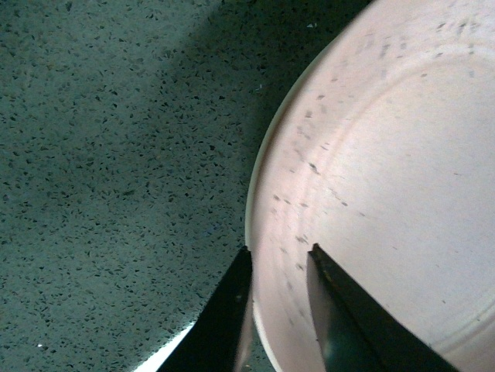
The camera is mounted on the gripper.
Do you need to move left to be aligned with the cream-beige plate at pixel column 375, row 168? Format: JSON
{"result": false}
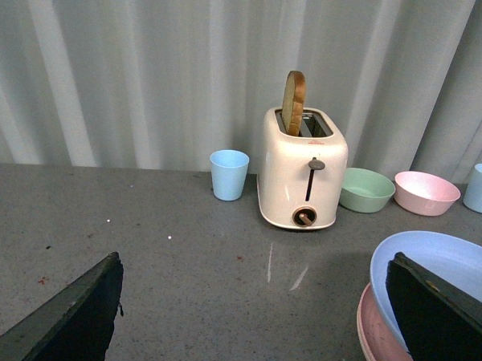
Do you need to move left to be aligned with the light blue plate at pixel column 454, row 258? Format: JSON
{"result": false}
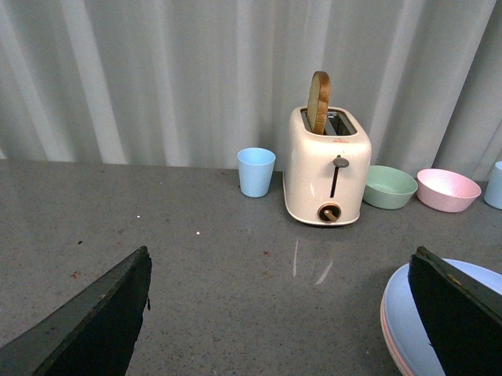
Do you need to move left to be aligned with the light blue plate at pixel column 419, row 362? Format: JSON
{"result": false}
